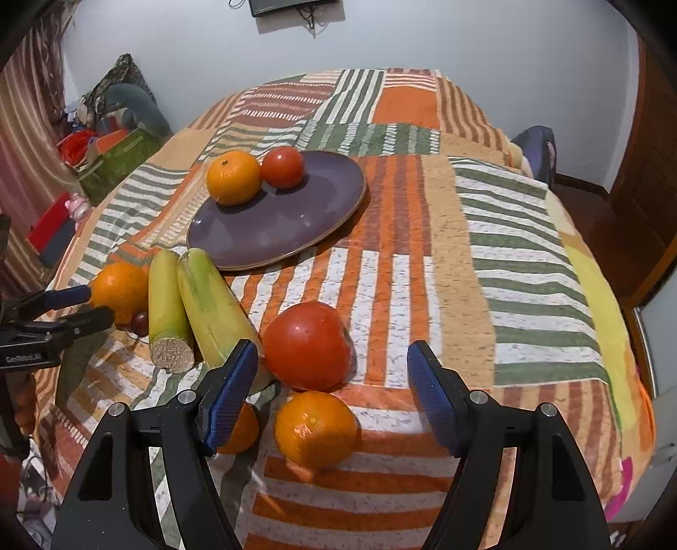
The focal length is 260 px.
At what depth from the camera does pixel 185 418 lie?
62 mm

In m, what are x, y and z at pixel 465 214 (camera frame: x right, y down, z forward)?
(0.119, -0.059, 0.206)

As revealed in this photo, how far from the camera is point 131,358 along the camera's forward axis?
15.7 cm

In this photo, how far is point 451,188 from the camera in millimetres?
230

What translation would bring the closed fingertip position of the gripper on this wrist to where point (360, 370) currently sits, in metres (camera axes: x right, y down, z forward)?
(0.015, 0.012, 0.005)

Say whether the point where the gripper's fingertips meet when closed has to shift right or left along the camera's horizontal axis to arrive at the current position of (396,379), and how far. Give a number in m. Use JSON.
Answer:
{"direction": "right", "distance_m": 0.033}

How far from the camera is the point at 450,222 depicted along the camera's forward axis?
20.1cm

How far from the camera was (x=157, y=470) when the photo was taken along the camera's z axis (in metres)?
0.093

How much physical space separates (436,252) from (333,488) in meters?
0.174

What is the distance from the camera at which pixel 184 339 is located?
144 mm

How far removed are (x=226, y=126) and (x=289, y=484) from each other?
531 millimetres

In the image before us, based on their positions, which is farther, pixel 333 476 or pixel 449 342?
pixel 449 342

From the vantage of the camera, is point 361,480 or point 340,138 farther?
point 340,138

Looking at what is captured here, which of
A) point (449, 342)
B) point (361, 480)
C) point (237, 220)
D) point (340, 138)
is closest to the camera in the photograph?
point (361, 480)

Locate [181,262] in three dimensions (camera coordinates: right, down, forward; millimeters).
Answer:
(-111, -14, 172)

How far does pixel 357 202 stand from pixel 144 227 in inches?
12.27

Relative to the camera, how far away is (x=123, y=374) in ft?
0.476

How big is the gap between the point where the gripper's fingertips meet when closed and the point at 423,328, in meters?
0.053

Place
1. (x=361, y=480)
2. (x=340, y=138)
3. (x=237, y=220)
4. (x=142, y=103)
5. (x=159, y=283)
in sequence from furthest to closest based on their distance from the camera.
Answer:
1. (x=142, y=103)
2. (x=340, y=138)
3. (x=237, y=220)
4. (x=159, y=283)
5. (x=361, y=480)

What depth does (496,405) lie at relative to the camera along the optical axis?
6.5 centimetres

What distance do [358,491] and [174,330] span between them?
14.1 centimetres

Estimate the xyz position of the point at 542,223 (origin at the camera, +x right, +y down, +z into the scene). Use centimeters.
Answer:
(22.4, -6.1, 20.6)

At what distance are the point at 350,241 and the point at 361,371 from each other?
10.6 cm

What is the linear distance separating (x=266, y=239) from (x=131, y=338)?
6.01 inches

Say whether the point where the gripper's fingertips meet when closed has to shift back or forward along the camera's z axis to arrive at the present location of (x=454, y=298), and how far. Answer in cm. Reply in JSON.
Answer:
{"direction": "forward", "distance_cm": 2.4}

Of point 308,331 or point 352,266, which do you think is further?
point 352,266

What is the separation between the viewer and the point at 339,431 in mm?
96
